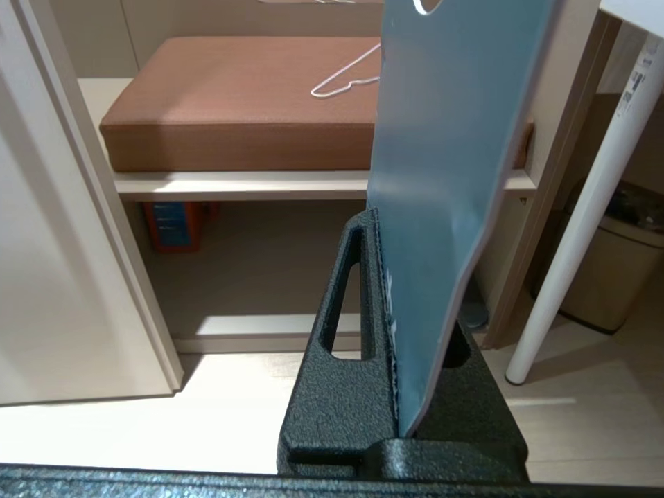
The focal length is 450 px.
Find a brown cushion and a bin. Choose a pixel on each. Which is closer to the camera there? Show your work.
Brown cushion: pixel (215, 111), depth ≈ 70.2 cm
Bin: pixel (644, 218), depth ≈ 86.6 cm
Comparison: 70.2 < 86.6
Closer: brown cushion
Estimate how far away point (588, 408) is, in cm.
87.9
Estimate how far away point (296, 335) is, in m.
0.955
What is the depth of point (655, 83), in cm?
51.8
